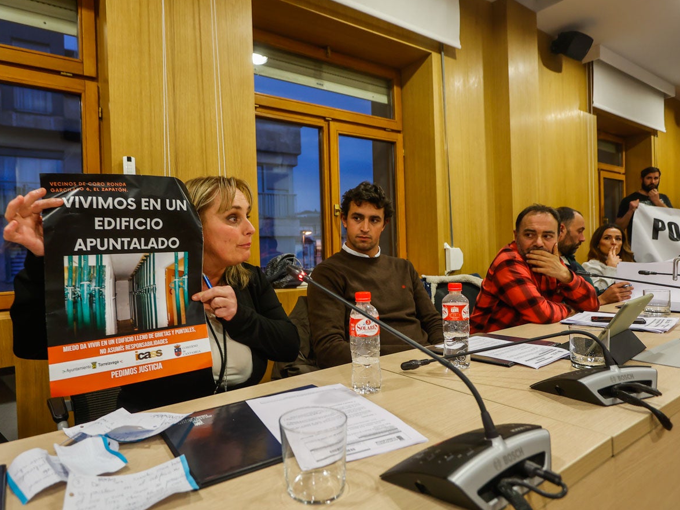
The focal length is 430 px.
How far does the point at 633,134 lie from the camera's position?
5900 millimetres

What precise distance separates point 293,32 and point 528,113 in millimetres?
2127

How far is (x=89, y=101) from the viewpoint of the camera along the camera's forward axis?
6.71 ft

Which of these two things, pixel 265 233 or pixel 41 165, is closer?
pixel 41 165

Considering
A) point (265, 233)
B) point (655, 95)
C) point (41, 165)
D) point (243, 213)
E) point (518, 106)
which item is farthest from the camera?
point (655, 95)

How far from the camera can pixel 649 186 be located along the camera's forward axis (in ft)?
16.1

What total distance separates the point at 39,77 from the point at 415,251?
2.63m

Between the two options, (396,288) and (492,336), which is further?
(396,288)

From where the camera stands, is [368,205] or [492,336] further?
[368,205]

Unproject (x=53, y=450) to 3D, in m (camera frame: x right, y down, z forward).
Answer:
(-0.48, 0.33, 0.70)

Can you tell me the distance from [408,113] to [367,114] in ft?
1.16

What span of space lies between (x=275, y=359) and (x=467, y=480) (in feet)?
2.98

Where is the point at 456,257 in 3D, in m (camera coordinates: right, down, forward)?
(0.88, 0.02, 3.30)

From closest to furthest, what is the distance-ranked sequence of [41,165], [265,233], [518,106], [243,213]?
[243,213]
[41,165]
[265,233]
[518,106]

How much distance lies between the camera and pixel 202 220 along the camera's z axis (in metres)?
1.30

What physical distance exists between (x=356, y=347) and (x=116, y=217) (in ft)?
2.04

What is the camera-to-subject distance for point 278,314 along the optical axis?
149cm

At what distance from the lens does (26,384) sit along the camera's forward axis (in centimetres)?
170

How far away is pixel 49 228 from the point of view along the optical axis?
2.69ft

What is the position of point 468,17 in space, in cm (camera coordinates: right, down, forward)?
(104, -193, 352)

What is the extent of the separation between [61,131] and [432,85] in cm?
248

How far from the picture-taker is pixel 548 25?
4069 mm

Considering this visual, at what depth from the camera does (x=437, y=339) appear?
203 centimetres
